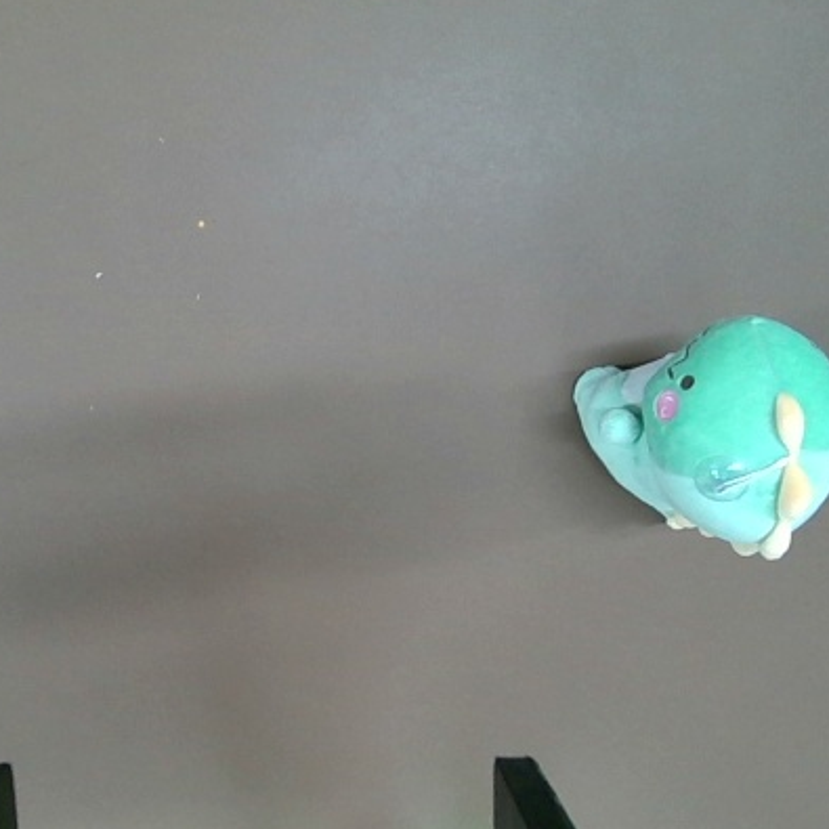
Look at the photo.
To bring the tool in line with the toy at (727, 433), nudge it right.
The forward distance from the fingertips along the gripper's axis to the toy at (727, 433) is 26 cm.
